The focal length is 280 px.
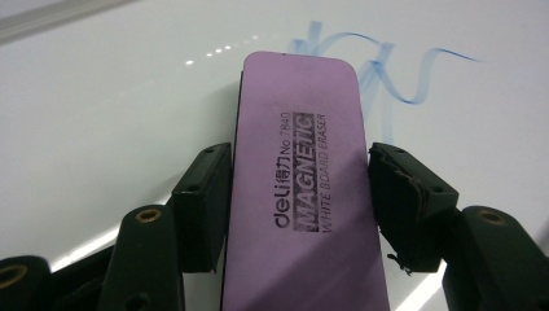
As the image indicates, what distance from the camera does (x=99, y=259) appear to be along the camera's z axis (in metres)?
0.06

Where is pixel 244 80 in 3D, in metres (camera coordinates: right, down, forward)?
(-0.011, -0.027, 0.103)

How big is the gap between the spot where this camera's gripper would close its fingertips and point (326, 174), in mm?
25

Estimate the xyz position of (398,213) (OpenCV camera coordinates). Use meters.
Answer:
(0.033, 0.016, 0.076)

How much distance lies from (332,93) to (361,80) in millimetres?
68

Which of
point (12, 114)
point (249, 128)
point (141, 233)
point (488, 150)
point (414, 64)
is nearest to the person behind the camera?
point (141, 233)

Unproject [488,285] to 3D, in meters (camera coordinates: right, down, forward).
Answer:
(0.038, 0.023, 0.050)

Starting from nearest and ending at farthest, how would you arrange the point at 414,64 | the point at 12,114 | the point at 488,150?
1. the point at 12,114
2. the point at 488,150
3. the point at 414,64

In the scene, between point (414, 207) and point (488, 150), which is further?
point (488, 150)

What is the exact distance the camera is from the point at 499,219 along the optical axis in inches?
2.53

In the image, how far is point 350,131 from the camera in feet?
0.32

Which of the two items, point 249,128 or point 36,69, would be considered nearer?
point 249,128

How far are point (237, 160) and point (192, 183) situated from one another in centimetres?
2.0

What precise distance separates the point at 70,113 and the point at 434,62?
0.675 feet

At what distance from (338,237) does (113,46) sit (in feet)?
0.50

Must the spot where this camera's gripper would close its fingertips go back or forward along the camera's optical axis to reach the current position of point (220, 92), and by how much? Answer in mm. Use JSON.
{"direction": "forward", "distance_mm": 34}

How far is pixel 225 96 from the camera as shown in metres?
0.15

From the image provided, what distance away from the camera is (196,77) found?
15.0cm

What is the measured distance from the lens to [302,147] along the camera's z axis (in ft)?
0.30

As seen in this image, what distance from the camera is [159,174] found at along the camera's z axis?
0.12 metres

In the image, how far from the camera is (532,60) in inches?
7.43

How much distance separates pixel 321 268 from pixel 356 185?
2.8cm

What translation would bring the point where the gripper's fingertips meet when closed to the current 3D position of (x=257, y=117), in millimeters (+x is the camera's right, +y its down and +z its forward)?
(-16, -21, -17)

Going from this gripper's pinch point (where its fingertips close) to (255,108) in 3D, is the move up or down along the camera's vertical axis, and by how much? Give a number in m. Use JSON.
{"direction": "up", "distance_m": 0.024}

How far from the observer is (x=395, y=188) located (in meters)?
0.08

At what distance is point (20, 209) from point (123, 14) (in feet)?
0.38
